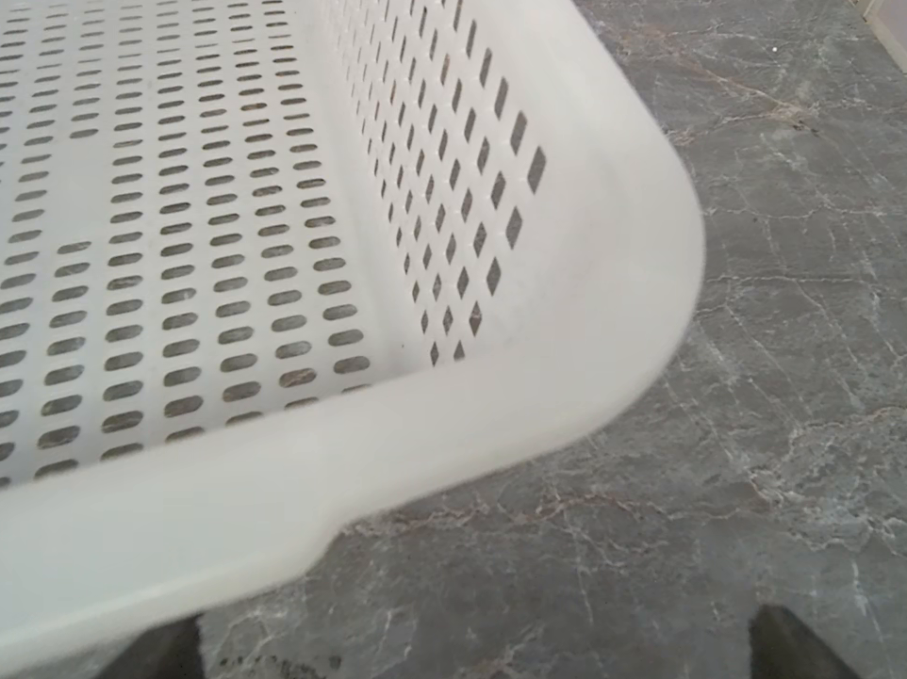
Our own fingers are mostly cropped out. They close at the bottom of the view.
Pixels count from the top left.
How far do the arm's fingertips sit from the basket at [128, 206] (inches)?

I estimate 7.5 inches.

